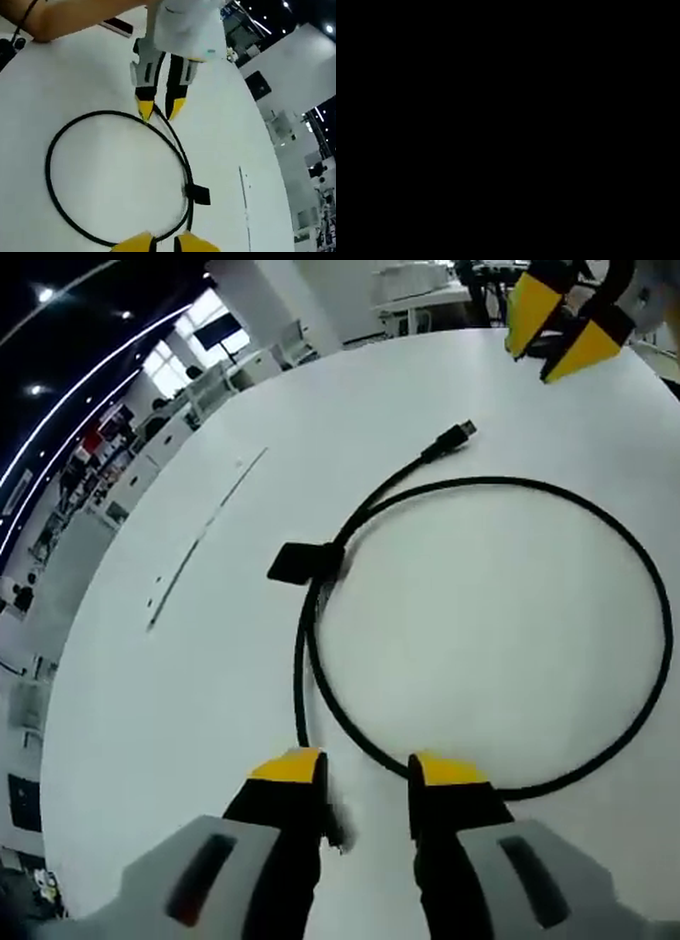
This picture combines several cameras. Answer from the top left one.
The camera is separated from point (274, 124) by 2.382 m.
For point (161, 63) versus point (252, 72), closer to the camera is point (161, 63).
By my estimate, point (130, 211) is 0.200 m from the camera.
Looking at point (213, 149) and point (225, 203), the camera sits closer to point (225, 203).
Measured from the camera, point (298, 109) is 2.634 m away.
The vector from point (252, 72) to point (298, 109) has a length of 1.136 m.
